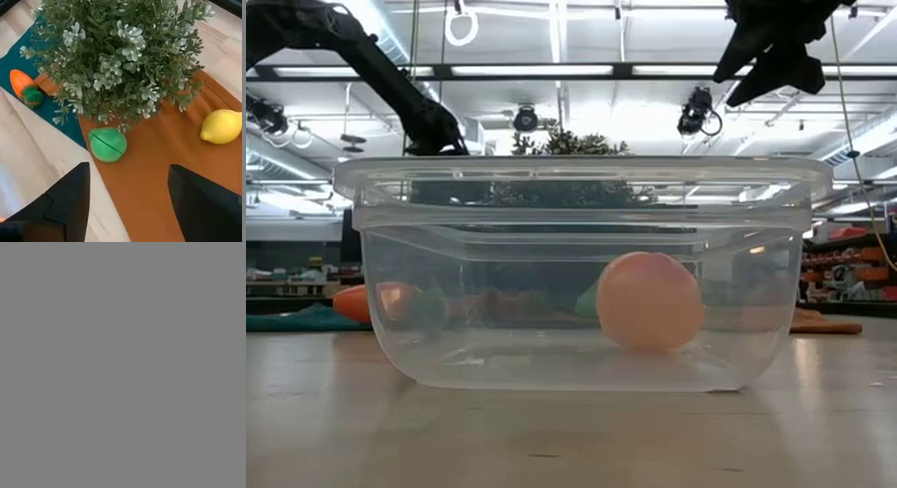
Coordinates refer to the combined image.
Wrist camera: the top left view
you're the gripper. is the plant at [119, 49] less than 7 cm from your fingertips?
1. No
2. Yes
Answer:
1
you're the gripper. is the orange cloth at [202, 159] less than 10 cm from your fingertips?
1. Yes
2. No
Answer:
2
